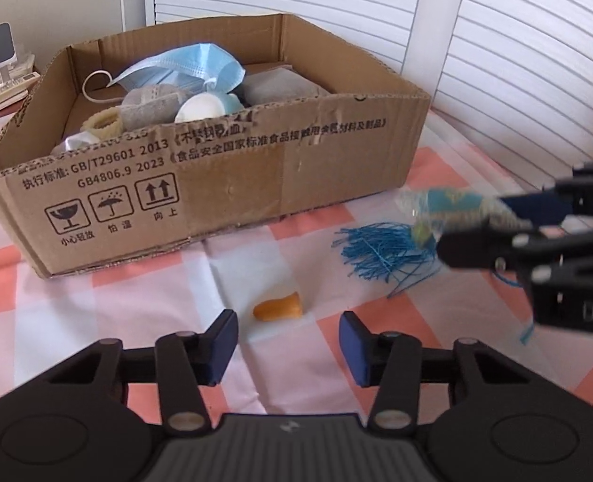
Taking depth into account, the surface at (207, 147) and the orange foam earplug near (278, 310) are nine centimetres apart.
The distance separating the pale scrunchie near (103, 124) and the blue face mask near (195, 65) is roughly ten centimetres.
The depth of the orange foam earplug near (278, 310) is eighteen centimetres.
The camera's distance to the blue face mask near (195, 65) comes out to twenty-seven centimetres.
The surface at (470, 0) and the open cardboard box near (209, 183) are thirty-five centimetres apart.
